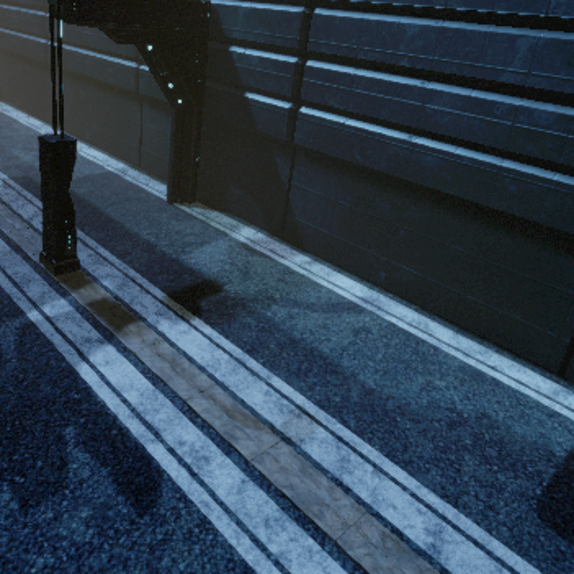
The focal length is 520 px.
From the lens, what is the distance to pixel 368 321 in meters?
9.55

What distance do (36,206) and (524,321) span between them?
1046 cm

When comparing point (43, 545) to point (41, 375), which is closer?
point (43, 545)

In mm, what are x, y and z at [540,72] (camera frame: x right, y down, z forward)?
(3564, -3070, 7496)

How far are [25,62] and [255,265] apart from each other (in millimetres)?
15265

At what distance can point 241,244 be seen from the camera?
11627mm

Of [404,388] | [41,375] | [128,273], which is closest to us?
[41,375]

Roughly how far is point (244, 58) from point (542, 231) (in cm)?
693

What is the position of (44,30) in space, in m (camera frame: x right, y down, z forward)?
(-8.61, -9.13, 16.96)

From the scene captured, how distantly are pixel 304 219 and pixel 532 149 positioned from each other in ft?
15.9

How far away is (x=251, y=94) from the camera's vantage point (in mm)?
11330

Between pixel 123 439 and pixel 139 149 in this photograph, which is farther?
pixel 139 149

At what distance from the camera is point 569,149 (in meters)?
7.57

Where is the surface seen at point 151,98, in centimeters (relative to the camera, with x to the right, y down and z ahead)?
(-383, -530, 1389)

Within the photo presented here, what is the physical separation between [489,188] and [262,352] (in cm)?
439

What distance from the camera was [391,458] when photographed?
6794mm

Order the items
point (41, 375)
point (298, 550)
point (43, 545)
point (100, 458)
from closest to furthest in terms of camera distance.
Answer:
point (43, 545), point (298, 550), point (100, 458), point (41, 375)

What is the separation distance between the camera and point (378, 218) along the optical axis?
10.2 m

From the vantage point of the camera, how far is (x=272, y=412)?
7146mm

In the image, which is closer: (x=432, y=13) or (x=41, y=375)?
(x=41, y=375)

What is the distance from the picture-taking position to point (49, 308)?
27.4ft

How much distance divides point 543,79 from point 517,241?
2477 mm

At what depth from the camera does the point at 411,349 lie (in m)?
8.98
